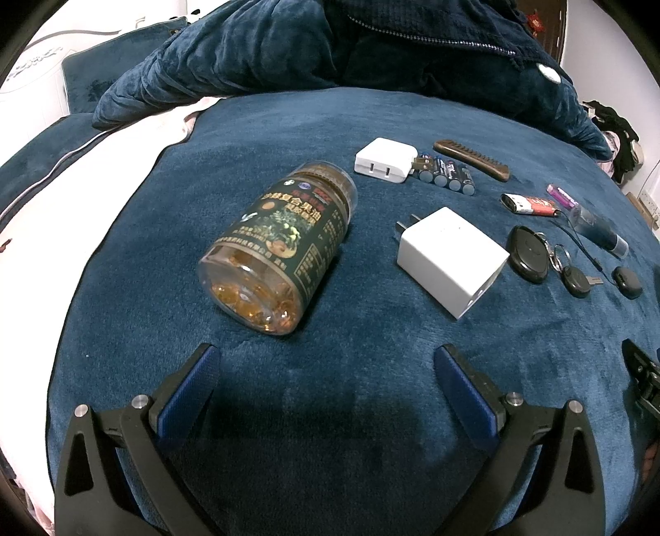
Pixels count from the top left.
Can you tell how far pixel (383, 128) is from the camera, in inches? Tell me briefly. Looking through the camera, pixel (383, 128) is about 10.9 in away.
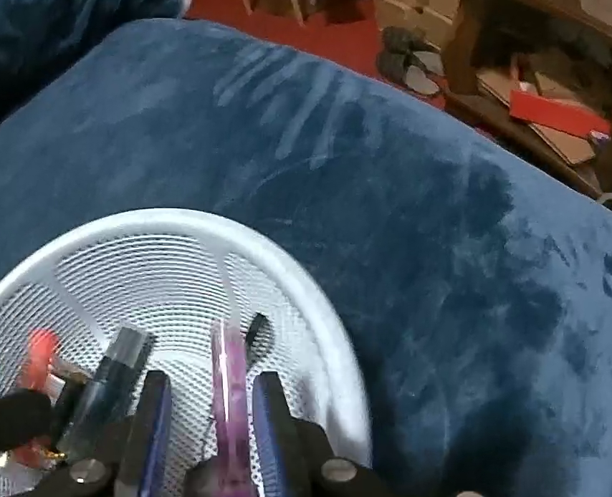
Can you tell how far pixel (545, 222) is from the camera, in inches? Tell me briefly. Looking through the camera, pixel (545, 222) is about 10.4 in away.
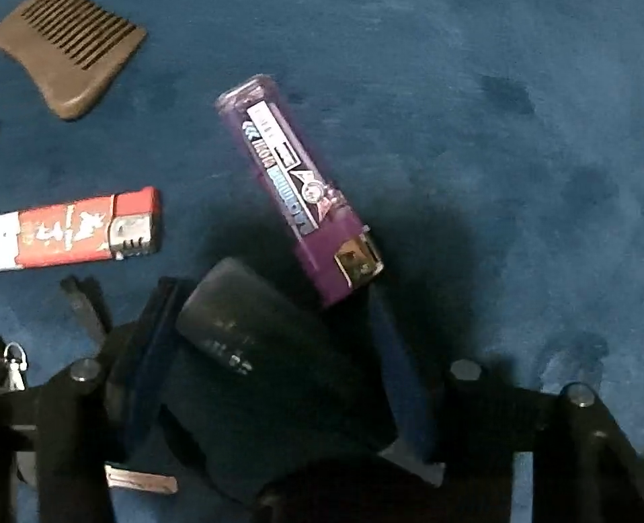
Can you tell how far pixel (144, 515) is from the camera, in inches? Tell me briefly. Looking through the camera, pixel (144, 515) is about 4.5 in away.
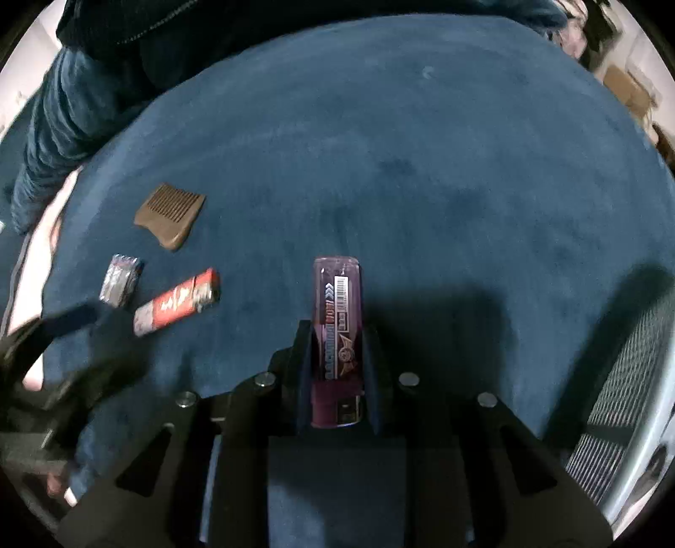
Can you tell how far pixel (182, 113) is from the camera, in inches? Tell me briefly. Looking through the camera, pixel (182, 113) is about 11.1 in away.
